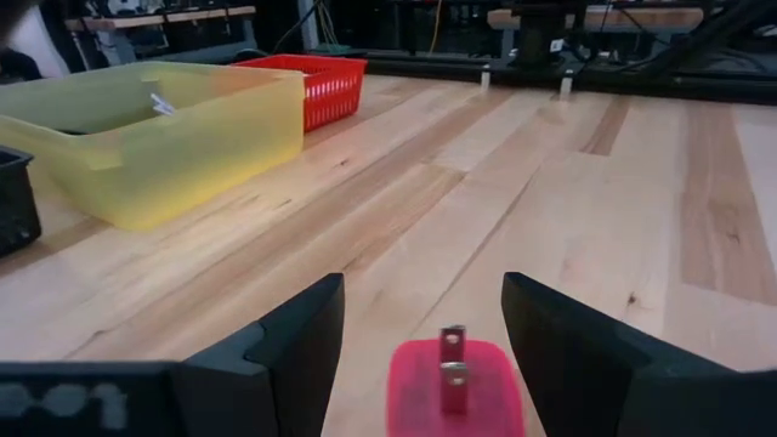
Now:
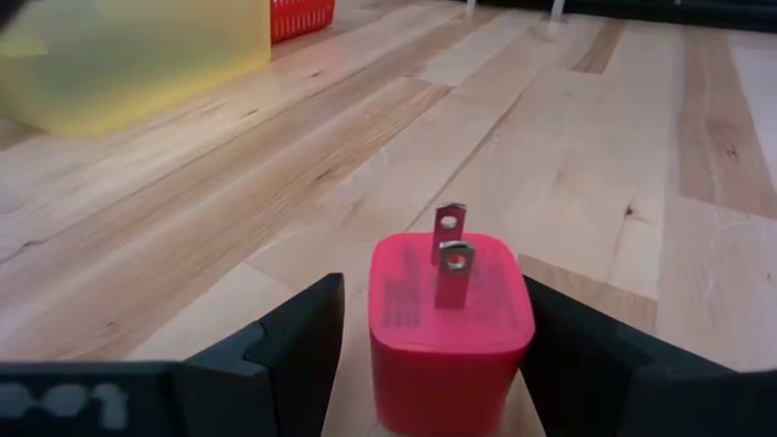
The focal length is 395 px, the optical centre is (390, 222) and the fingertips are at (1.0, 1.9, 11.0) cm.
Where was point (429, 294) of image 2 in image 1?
[436, 398]
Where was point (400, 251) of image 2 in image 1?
[413, 358]
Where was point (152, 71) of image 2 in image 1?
[202, 168]
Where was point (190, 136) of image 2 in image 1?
[232, 227]
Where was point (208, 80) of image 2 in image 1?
[247, 172]
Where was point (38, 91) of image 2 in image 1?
[110, 192]
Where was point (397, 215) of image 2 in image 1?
[415, 306]
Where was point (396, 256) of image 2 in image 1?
[410, 362]
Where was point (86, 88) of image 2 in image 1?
[148, 187]
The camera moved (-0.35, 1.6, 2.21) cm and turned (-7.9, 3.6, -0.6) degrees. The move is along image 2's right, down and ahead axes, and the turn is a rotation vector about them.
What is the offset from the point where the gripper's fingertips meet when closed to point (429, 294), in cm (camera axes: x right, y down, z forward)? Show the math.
Match in image 1: (436, 398)
Lens distortion: small
Corrected for the turn = (436, 398) rotated by (7.9, -3.6, 0.6) degrees = (408, 336)
Shift in y = 336 - 294 = 42 px
Pixels from centre = 336 - 222 = 114 px
Depth = (focal length * move down - pixels from centre * move ahead) / shift = (395 * 1.6 - 114 * 2.21) / 42 = (632 - 251.94) / 42 = 380.06 / 42 = 9.0 cm
Right of the camera = (x - centre x) * depth / focal length = (429 - 390) * 9.0 / 395 = 0.9 cm
Down from the camera = (y - centre y) * depth / focal length = (294 - 222) * 9.0 / 395 = 1.6 cm
From the fingertips = (right, down, depth) - fingertips = (0.9, 1.6, 9.0) - (1.0, 1.9, 11.0) = (-0.1, -0.3, -2.0) cm
If I closed now, would that point be between the fingertips? yes
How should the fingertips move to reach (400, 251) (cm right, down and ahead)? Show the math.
Match in image 1: (413, 358)
Lens distortion: small
Corrected for the turn = (413, 358) rotated by (7.9, -3.6, 0.6) degrees = (387, 299)
Shift in y = 299 - 251 = 48 px
Pixels from centre = 299 - 222 = 77 px
Depth = (focal length * move down - pixels from centre * move ahead) / shift = (395 * 1.6 - 77 * 2.21) / 48 = (632 - 170.17) / 48 = 461.83 / 48 = 9.6 cm
Right of the camera = (x - centre x) * depth / focal length = (400 - 390) * 9.6 / 395 = 0.2 cm
Down from the camera = (y - centre y) * depth / focal length = (251 - 222) * 9.6 / 395 = 0.7 cm
From the fingertips = (right, down, depth) - fingertips = (0.2, 0.7, 9.6) - (1.0, 1.9, 11.0) = (-0.8, -1.2, -1.4) cm
If I closed now, would that point be between the fingertips? maybe
